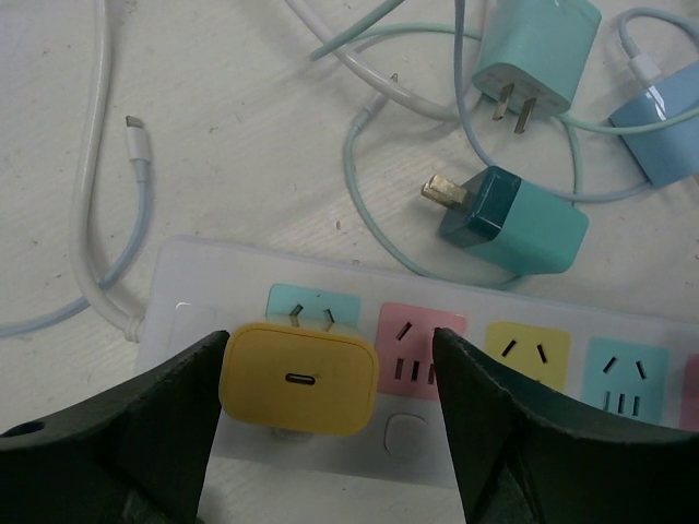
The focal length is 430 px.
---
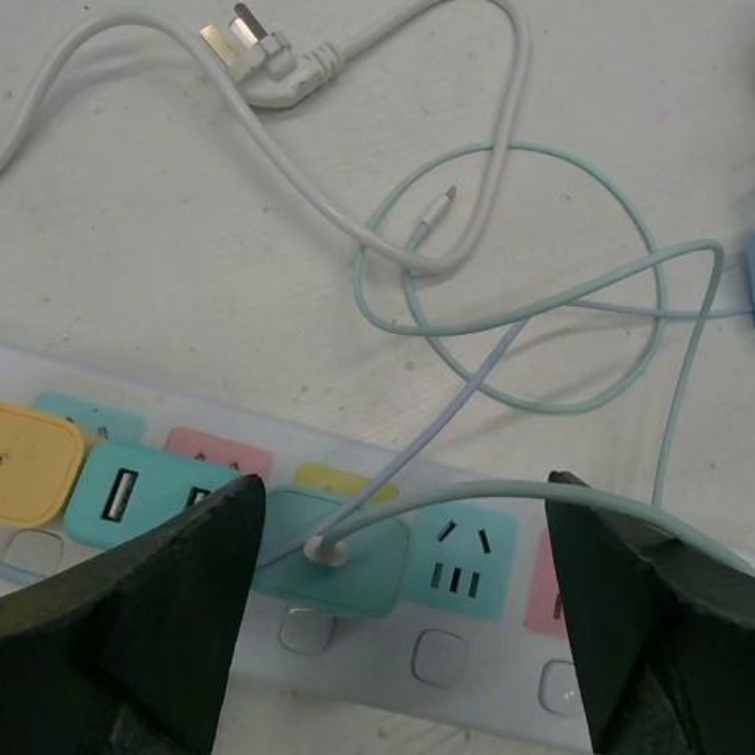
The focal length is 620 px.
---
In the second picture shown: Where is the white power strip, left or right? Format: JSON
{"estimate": "right"}
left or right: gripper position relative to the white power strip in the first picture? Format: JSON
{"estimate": "right"}
